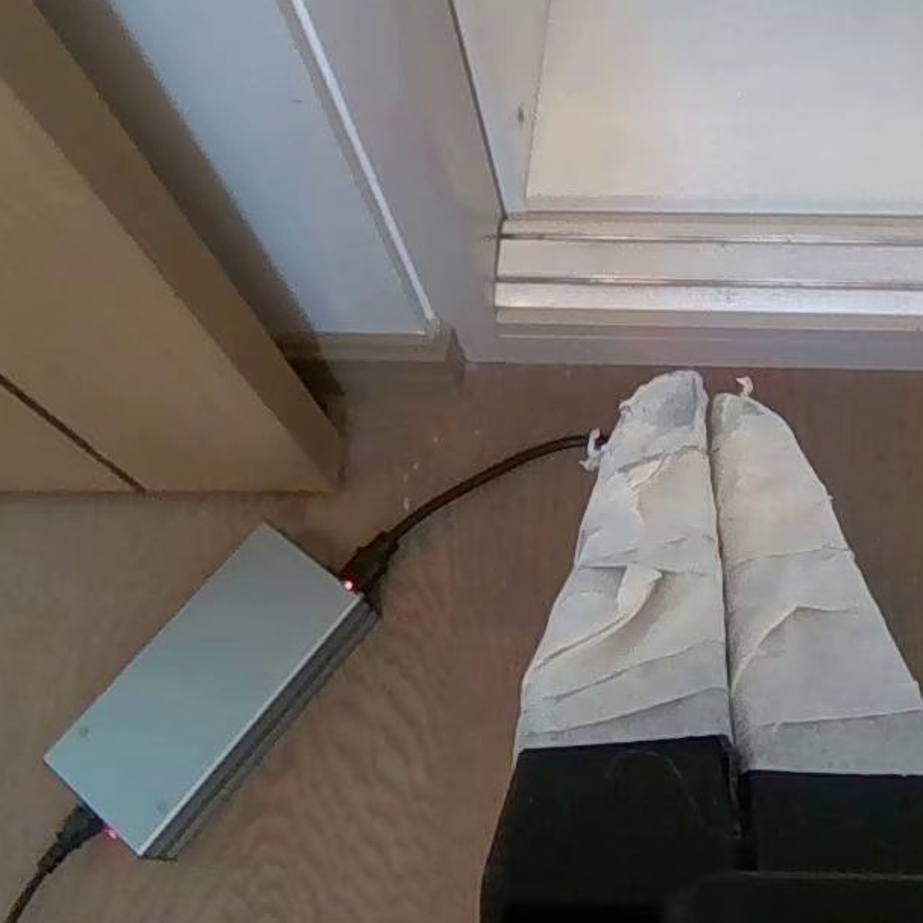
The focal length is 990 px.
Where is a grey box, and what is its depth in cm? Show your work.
Location: (181, 726)
Endpoints: (99, 815), (325, 571)
Size in pixels = √((325 - 99)² + (815 - 571)²) = 333 px
Physical size ≈ 21.1 cm
Depth = focal length · physical size / size in pixels = 990 · 21.1 / 333 = 62.7 cm
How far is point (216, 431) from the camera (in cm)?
65.7
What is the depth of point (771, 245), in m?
0.780
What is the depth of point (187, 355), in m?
0.562
